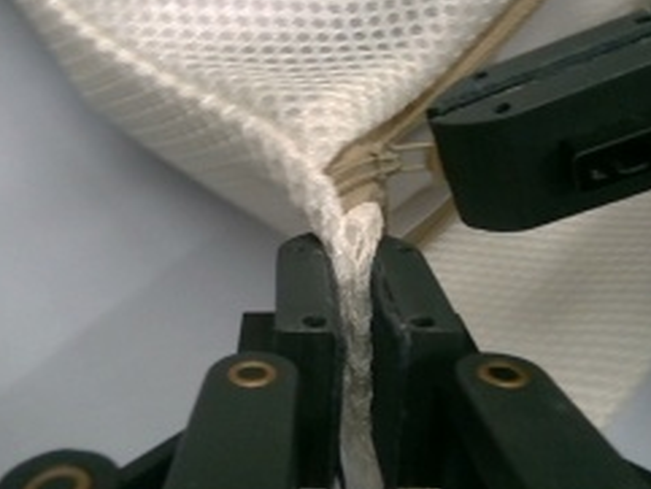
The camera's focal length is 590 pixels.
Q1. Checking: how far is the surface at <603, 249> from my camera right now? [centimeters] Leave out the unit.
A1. 17.7

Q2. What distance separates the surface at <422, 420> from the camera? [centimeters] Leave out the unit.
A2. 7.7

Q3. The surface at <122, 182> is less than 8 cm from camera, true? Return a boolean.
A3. False

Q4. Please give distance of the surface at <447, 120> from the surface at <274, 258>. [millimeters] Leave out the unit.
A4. 75

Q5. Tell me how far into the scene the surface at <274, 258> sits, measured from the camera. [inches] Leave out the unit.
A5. 6.0

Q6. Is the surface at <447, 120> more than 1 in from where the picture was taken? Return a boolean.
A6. True

